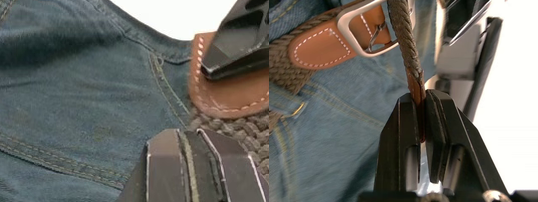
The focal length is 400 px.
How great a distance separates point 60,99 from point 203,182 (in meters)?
0.23

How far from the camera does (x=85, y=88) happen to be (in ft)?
1.00

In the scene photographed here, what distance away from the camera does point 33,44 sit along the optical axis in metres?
0.31

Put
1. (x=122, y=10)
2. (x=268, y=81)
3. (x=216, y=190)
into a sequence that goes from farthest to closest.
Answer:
(x=122, y=10) > (x=268, y=81) > (x=216, y=190)

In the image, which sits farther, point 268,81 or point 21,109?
point 21,109

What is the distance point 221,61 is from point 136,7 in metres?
0.29

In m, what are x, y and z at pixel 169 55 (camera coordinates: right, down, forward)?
(0.030, -0.038, 0.343)

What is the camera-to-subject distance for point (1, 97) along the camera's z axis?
28.0cm

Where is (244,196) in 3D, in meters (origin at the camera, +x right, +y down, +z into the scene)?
(0.018, 0.016, 0.063)

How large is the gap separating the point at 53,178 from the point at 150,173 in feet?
0.60

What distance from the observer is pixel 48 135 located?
0.27 metres

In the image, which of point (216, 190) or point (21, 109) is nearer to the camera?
point (216, 190)

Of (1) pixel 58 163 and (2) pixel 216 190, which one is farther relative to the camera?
(1) pixel 58 163

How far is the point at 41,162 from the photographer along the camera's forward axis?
9.81 inches

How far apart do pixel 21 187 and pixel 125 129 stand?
81mm

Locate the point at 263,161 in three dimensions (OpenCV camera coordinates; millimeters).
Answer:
(38, 18, 113)

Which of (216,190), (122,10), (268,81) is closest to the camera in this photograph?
(216,190)

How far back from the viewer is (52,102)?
28.8cm

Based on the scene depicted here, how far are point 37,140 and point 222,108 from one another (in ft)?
0.54

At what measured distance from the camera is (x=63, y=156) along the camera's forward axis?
10.08 inches

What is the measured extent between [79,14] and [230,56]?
0.767 ft

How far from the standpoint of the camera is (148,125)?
0.28 metres

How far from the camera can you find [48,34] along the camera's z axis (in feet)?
1.03
